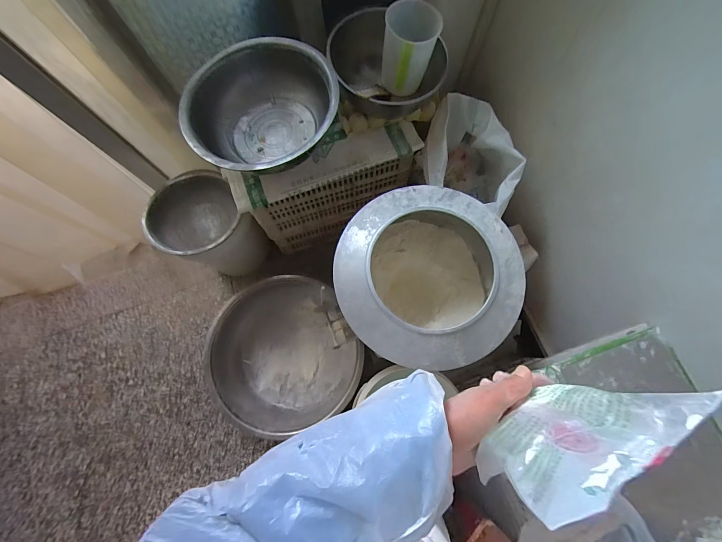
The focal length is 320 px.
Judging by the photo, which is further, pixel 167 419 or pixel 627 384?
pixel 167 419

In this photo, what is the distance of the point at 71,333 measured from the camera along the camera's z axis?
1254mm

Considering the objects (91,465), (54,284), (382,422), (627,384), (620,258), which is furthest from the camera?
(54,284)

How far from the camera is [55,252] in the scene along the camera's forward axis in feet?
4.327

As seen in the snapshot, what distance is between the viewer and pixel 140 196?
1.293 m

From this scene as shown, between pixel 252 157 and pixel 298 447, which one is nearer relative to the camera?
pixel 298 447

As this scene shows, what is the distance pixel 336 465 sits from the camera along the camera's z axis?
250mm

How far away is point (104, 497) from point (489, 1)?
1.928m

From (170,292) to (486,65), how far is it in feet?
4.564

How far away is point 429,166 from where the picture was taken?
82.2 cm

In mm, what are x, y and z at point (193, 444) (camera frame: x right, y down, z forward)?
(-622, 645, 1173)

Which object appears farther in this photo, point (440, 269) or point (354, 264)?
point (440, 269)

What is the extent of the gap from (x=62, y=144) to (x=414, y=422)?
54.64 inches

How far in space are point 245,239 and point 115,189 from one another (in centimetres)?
55.2

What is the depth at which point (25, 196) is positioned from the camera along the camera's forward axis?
106.1 centimetres

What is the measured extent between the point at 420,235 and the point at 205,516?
0.667 m

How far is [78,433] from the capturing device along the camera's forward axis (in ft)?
3.831

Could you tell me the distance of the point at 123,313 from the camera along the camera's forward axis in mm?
1298

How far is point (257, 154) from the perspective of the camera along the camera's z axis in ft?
2.492

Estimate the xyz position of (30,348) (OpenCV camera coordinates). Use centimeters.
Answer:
(-132.6, 30.9, 126.7)

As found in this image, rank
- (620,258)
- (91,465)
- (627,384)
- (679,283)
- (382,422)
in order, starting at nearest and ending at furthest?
(382,422) → (627,384) → (679,283) → (620,258) → (91,465)

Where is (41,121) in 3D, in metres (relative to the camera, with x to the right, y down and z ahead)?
(-0.971, -0.453, 0.960)

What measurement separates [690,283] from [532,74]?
58.1cm
